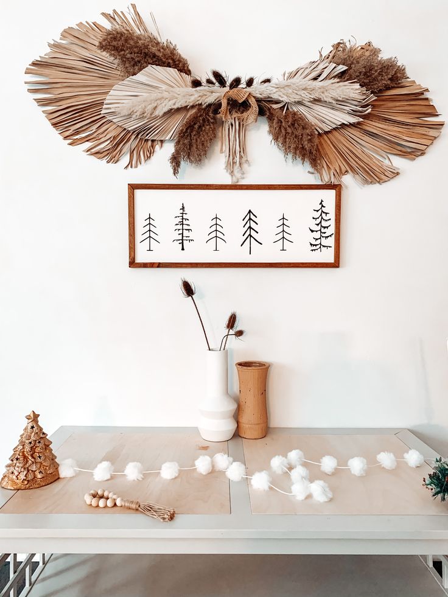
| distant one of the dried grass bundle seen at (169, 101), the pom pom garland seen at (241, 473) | the dried grass bundle |
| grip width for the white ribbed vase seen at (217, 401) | 0.11 meters |
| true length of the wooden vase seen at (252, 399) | 0.26 meters |
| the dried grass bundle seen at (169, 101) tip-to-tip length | 0.36 meters |
